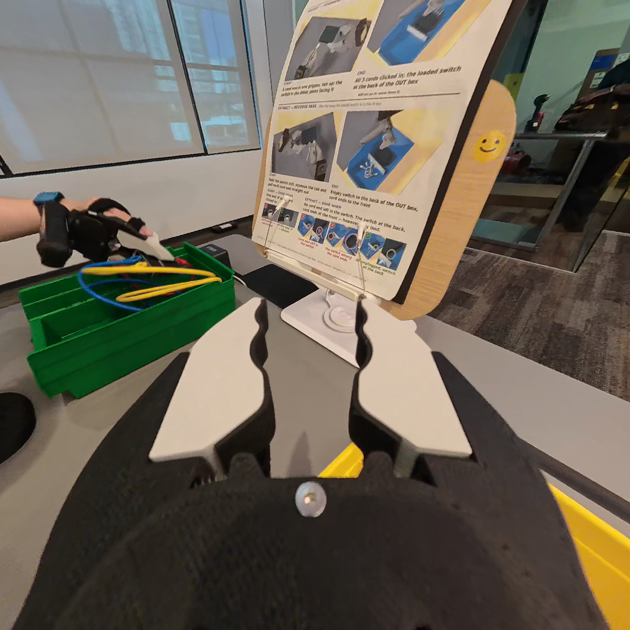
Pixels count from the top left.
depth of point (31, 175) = 6.4 ft
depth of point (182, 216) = 9.2 ft
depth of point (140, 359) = 1.4 ft
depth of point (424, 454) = 0.2 ft
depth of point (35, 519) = 0.9 ft
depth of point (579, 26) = 11.4 ft
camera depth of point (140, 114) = 7.6 ft
